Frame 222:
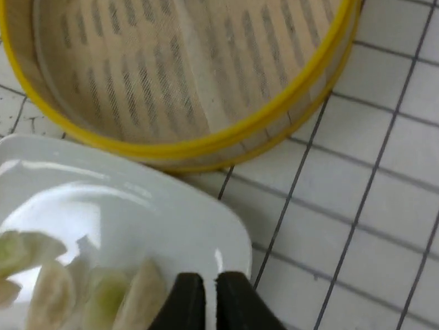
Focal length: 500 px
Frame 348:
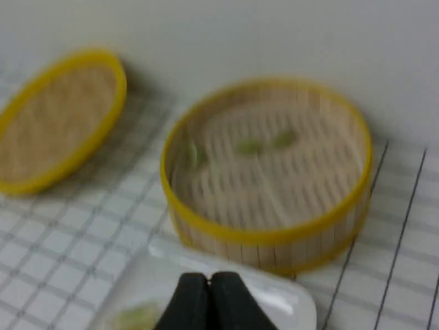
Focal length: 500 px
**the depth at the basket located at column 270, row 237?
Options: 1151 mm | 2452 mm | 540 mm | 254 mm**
540 mm

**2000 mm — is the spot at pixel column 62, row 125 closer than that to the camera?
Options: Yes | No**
Yes

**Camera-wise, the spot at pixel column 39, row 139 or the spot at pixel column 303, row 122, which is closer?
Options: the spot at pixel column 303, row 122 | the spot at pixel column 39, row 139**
the spot at pixel column 303, row 122

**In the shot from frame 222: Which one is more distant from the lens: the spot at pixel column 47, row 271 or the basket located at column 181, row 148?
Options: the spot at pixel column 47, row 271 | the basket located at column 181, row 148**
the spot at pixel column 47, row 271

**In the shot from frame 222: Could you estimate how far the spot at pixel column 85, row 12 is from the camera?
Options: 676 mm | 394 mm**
394 mm

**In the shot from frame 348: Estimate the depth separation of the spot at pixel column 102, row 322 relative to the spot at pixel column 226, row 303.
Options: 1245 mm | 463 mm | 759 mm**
463 mm

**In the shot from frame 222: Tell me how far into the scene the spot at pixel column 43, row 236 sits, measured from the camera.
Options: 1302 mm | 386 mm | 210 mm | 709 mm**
386 mm

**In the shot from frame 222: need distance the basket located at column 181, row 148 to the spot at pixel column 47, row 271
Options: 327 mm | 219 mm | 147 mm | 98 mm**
147 mm

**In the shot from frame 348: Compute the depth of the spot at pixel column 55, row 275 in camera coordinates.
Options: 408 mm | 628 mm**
628 mm

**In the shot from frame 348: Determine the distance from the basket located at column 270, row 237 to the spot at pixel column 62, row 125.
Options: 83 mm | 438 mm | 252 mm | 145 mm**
438 mm

